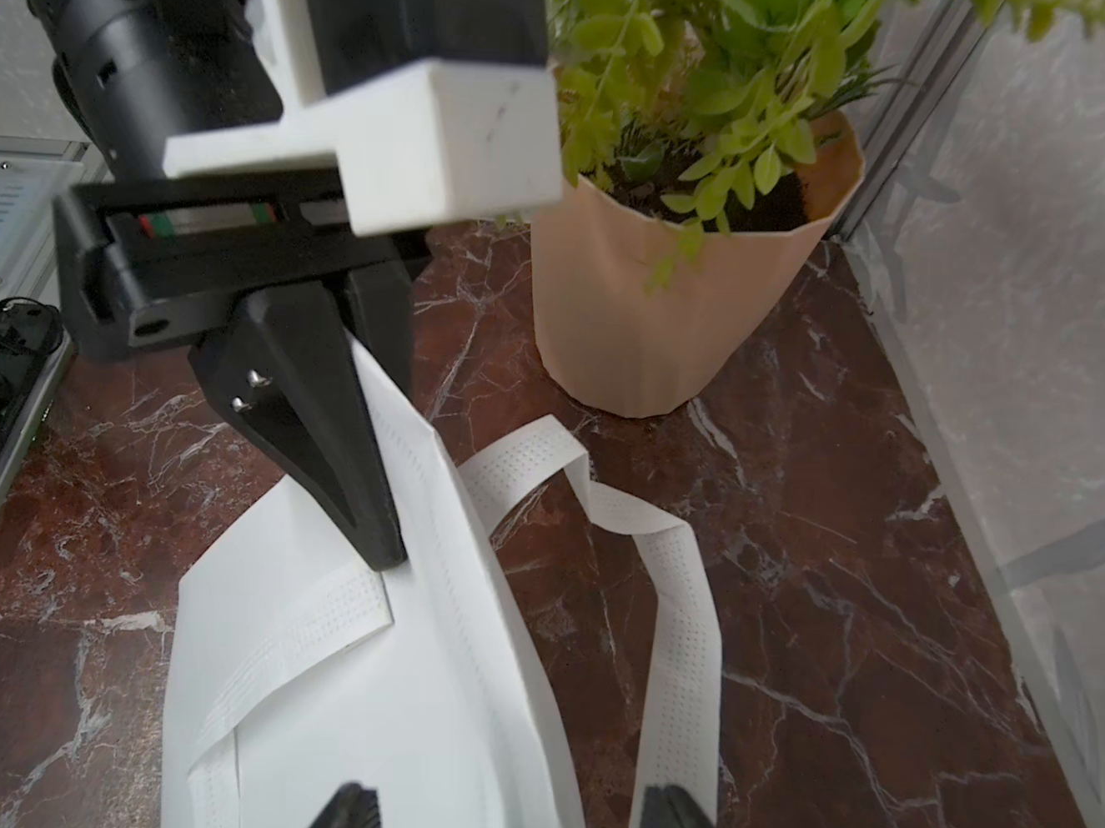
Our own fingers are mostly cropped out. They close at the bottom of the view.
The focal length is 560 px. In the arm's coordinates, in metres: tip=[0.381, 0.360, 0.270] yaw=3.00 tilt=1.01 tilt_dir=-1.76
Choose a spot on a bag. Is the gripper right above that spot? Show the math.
Bag: pixel (345, 671)
Spot straight below the gripper: (500, 815)
Gap right in the picture ~ -0.048 m
Gap up in the picture ~ 0.041 m
Picture right, in the arm's axes = (cos(yaw), sin(yaw)) = (cos(3.00), sin(3.00)) = (-0.990, 0.141)
Picture up, in the arm's axes = (-sin(yaw), cos(yaw)) = (-0.141, -0.990)
Move = gap right * picture right + gap up * picture up = -0.048 * (-0.990, 0.141) + 0.041 * (-0.141, -0.990) = (0.042, -0.047) m
Target = tip + move = (0.381, 0.360) + (0.042, -0.047) = (0.423, 0.313) m
Length of the move = sqrt(0.042**2 + (-0.047)**2) = 0.063 m
Lined up (within 0.02 m)? 0.063 >= 0.02, so no
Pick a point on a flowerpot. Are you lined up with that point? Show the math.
Flowerpot: pixel (635, 344)
Spot straight below the gripper: (500, 815)
Gap right in the picture ~ 0.092 m
Gap up in the picture ~ 0.261 m
Picture right, in the arm's axes = (cos(yaw), sin(yaw)) = (cos(3.00), sin(3.00)) = (-0.990, 0.141)
Picture up, in the arm's axes = (-sin(yaw), cos(yaw)) = (-0.141, -0.990)
Move = gap right * picture right + gap up * picture up = 0.092 * (-0.990, 0.141) + 0.261 * (-0.141, -0.990) = (-0.128, -0.245) m
Target = tip + move = (0.381, 0.360) + (-0.128, -0.245) = (0.253, 0.115) m
Length of the move = sqrt((-0.128)**2 + (-0.245)**2) = 0.276 m
Lined up (within 0.02 m)? 0.276 >= 0.02, so no
